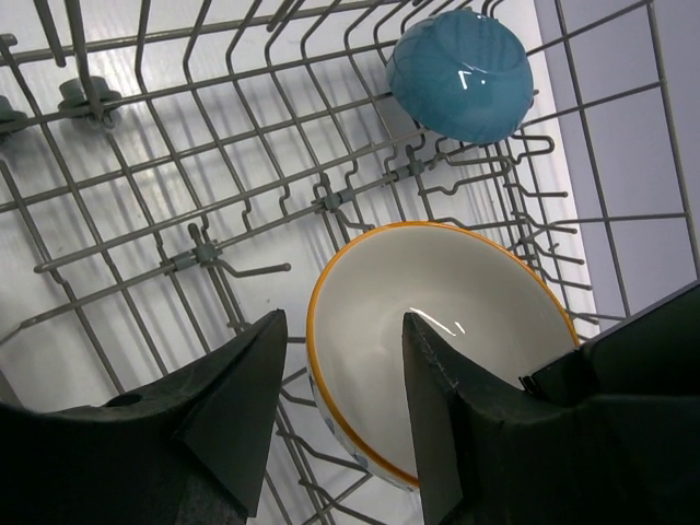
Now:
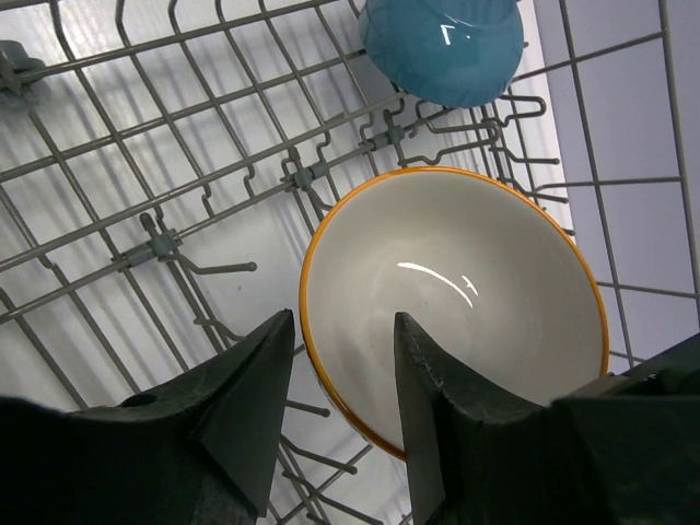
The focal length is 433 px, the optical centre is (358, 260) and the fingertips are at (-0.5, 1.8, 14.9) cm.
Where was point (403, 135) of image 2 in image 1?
[423, 168]
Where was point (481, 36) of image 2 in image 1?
[495, 81]
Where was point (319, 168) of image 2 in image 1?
[347, 194]
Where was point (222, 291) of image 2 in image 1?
[252, 301]
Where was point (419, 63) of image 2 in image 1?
[439, 104]
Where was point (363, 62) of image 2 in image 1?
[389, 104]
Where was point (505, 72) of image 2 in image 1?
[516, 114]
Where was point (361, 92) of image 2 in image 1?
[386, 128]
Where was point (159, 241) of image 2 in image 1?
[203, 248]
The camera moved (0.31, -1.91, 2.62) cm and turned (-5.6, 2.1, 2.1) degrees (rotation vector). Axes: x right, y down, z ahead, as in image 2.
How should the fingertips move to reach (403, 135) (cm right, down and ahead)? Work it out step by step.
In image 1: (423, 168)
Lens distortion: small
With the camera's turn undone = (423, 168) rotated by (5.6, -2.1, -2.1) degrees = (404, 121)
Shift in y = 121 - 135 = -14 px
Pixels from centre = 121 - 260 = -139 px
Depth = (focal length * move down - pixels from centre * move ahead) / shift = (433 * (-1.91) - (-139) * 2.62) / (-14) = (-827.03 - (-364.18)) / (-14) = -462.85 / (-14) = 33.1 cm
Right of the camera = (x - centre x) * depth / focal length = (403 - 358) * 33.1 / 433 = 3.4 cm
Down from the camera = (y - centre y) * depth / focal length = (135 - 260) * 33.1 / 433 = -9.6 cm
Offset = (right, down, depth) - fingertips = (3.4, -9.6, 33.1) - (-0.5, 1.8, 14.9) = (3.9, -11.4, 18.2) cm
Is that point where the fingertips would close? no
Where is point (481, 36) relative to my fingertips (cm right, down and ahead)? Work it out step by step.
In image 1: (495, 81)
Lens distortion: small
With the camera's turn undone = (495, 81) rotated by (5.6, -2.1, -2.1) degrees = (476, 27)
Shift in y = 27 - 36 = -9 px, too small to triangulate
Estimated depth ~ 26.0 cm
Right of the camera ~ 7.5 cm
Down from the camera ~ -13.6 cm
Offset = (right, down, depth) - fingertips = (7.5, -13.6, 26.0) - (-0.5, 1.8, 14.9) = (8.0, -15.4, 11.1) cm
Is that point where the fingertips would close? no
